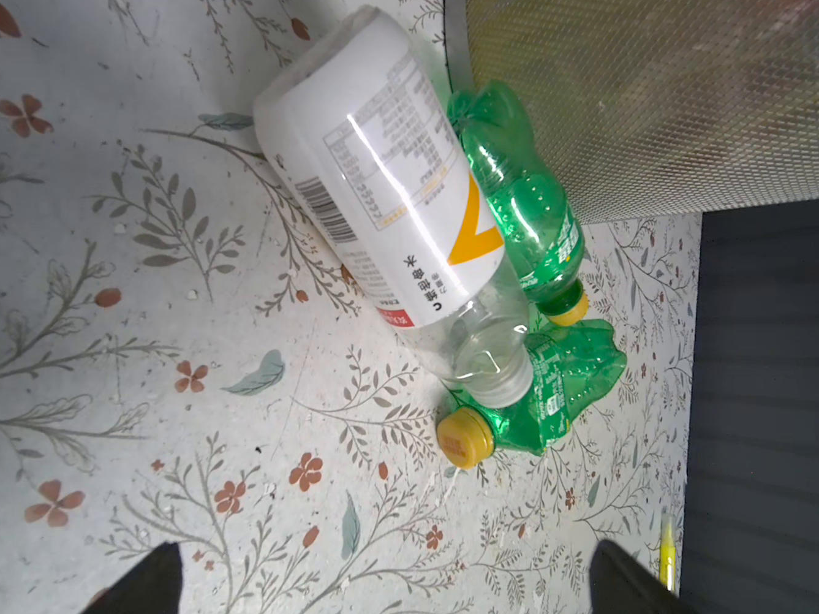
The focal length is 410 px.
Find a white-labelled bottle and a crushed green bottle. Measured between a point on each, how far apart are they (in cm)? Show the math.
White-labelled bottle: pixel (387, 197), depth ≈ 14.5 cm
Crushed green bottle: pixel (573, 369), depth ≈ 27.6 cm
Offset in the image plane ≈ 14.3 cm
Depth offset = 27.6 − 14.5 = 13.1 cm
Distance = √(offset in the image plane² + depth offset²) = √(14.3² + 13.1²) = 19.4 cm
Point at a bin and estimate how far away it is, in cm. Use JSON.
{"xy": [685, 90], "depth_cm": 17.9}
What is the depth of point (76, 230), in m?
0.136
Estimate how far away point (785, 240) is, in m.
0.618
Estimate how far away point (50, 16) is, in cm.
13.1
